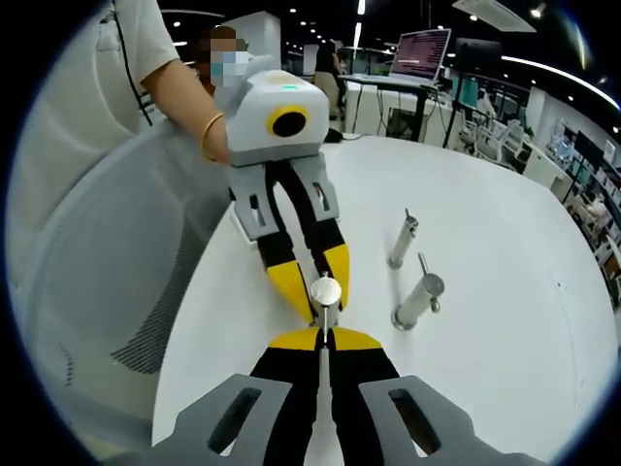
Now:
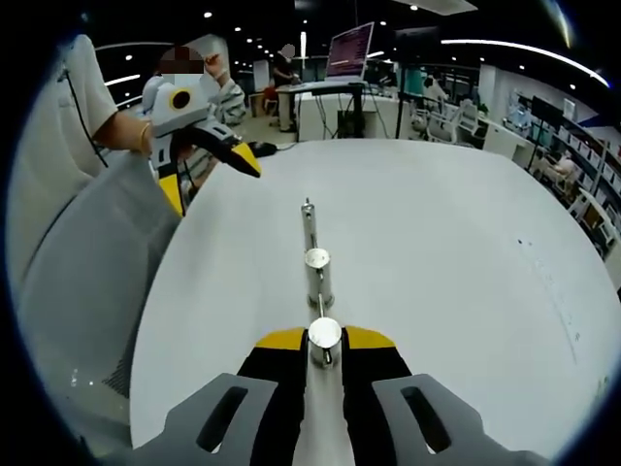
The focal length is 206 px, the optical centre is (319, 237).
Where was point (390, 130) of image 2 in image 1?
[440, 137]
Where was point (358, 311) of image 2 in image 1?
[434, 335]
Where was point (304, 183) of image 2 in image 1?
[376, 182]
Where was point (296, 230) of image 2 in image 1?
[374, 236]
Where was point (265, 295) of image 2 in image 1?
hidden
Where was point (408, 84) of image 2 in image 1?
[463, 95]
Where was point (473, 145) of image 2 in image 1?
[515, 168]
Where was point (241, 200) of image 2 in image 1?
hidden
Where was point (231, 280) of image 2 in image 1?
hidden
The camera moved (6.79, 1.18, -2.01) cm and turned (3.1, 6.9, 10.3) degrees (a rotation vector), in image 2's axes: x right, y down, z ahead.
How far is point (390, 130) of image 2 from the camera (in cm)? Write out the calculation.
In image 1: (440, 137)
Lens distortion: too large to triangulate
Estimated depth: about 180.8 cm
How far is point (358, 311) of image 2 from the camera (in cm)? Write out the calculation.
In image 1: (434, 335)
Lens distortion: too large to triangulate
Estimated depth: about 18.5 cm
